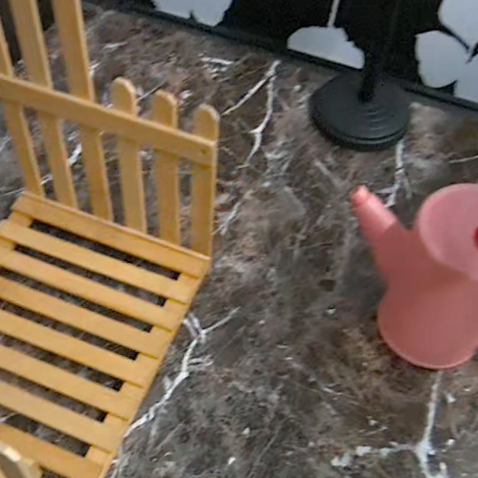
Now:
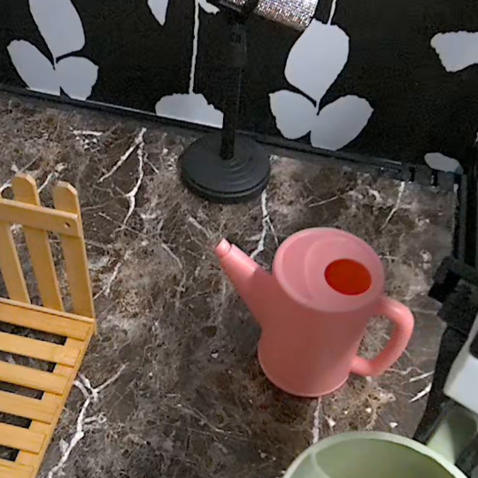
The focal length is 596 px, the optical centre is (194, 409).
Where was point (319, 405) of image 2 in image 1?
[439, 379]
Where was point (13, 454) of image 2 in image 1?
[117, 384]
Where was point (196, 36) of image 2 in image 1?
out of view
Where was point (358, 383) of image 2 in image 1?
out of view
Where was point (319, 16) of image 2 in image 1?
out of view
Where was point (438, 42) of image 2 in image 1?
out of view
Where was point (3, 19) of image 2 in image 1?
out of view
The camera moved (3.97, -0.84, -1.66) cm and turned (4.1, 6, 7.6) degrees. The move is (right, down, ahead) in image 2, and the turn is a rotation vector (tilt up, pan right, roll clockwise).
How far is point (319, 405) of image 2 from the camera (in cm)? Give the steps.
Match in image 1: (439, 379)
Lens distortion: small
With the camera's turn undone = (439, 379) rotated by (-4.1, -6, -7.6) degrees = (365, 395)
Disparity in x = 365 - 319 = 46 px
Pixels from centre = 365 - 194 = 171 px
Depth = (focal length × move right - pixels from centre × move ahead) / disparity = (596 × 3.97 - 171 × (-1.66)) / 46 = (2366.12 - (-283.86)) / 46 = 2649.98 / 46 = 57.6 cm
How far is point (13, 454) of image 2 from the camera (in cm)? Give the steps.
Match in image 1: (117, 384)
Lens distortion: small
With the camera's turn undone = (117, 384) rotated by (-4.1, -6, -7.6) degrees = (53, 441)
Disparity in x = 53 - 13 = 40 px
Pixels from centre = 53 - 194 = -141 px
Depth = (focal length × move right - pixels from centre × move ahead) / disparity = (596 × 3.97 - (-141) × (-1.66)) / 40 = (2366.12 - 234.06) / 40 = 2132.06 / 40 = 53.3 cm
